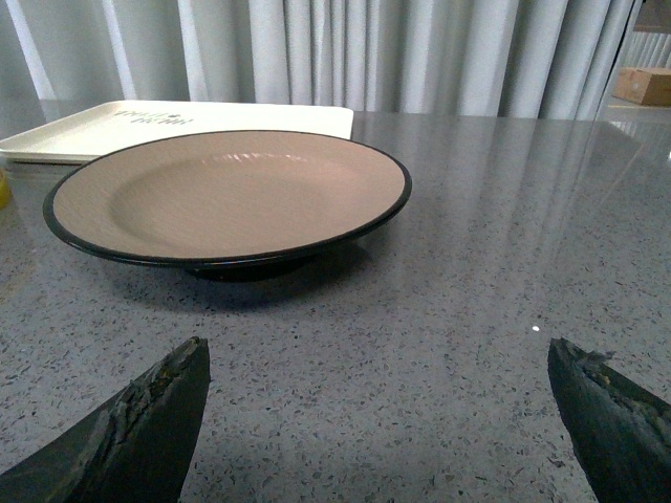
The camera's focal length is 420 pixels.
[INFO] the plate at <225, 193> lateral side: Left.
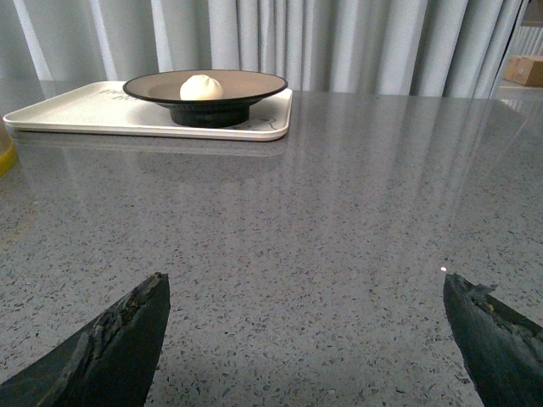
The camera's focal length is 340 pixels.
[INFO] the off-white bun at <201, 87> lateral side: Left.
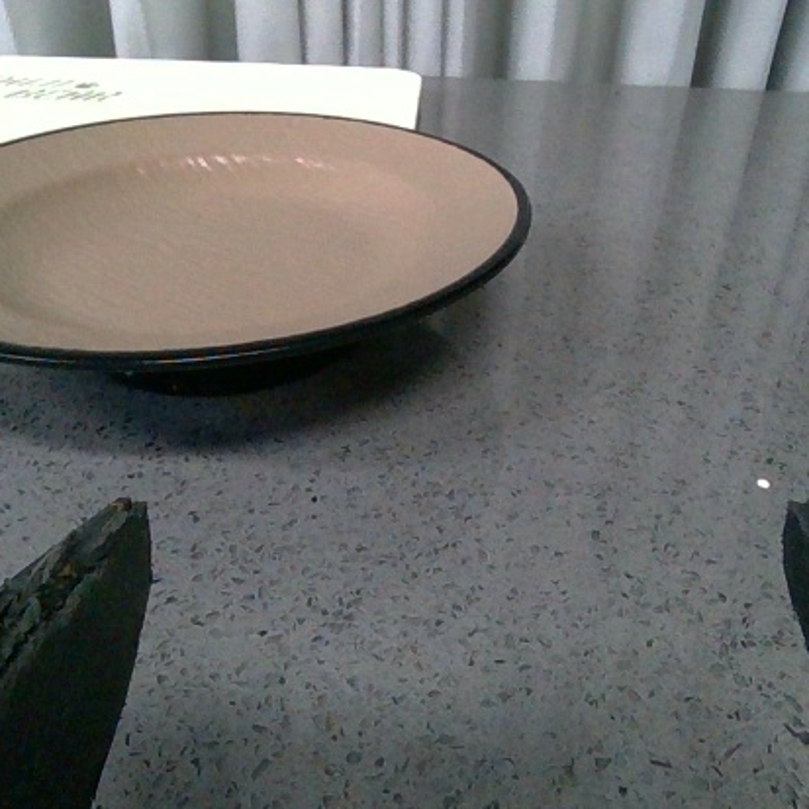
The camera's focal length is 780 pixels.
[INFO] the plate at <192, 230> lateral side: Left.
